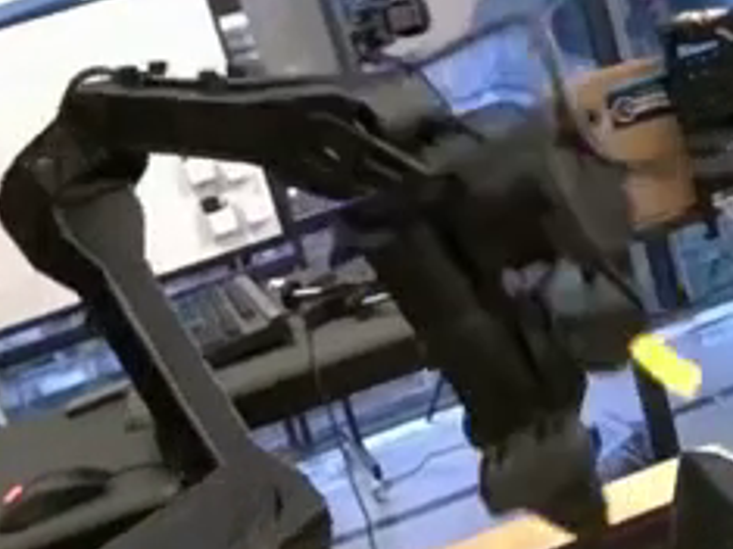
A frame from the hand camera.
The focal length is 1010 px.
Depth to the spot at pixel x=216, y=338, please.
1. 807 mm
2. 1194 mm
2

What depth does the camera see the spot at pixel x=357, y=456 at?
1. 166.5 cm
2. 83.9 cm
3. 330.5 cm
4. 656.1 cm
3

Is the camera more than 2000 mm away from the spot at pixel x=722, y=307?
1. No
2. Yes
2

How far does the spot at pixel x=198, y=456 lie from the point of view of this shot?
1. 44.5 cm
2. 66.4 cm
2

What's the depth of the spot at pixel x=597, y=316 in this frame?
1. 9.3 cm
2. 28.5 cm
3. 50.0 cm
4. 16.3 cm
3

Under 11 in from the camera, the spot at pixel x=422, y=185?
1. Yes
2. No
2

